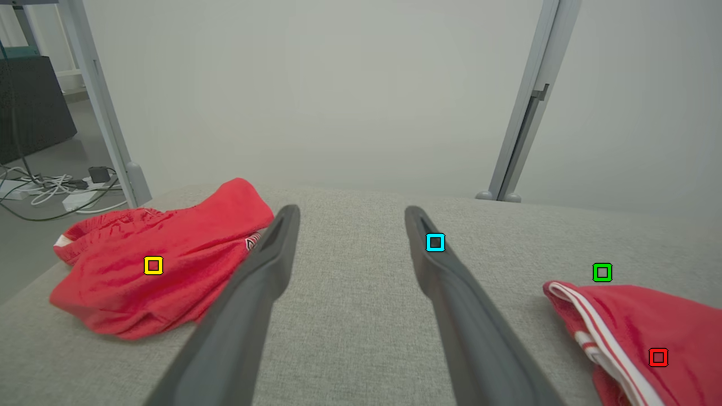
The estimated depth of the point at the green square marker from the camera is 26.8 cm.
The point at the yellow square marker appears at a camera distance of 20.3 cm.
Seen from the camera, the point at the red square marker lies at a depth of 15.9 cm.
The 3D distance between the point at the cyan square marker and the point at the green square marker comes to 29.1 cm.
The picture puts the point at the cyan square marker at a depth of 8.5 cm.
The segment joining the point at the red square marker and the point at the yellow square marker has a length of 34.5 cm.
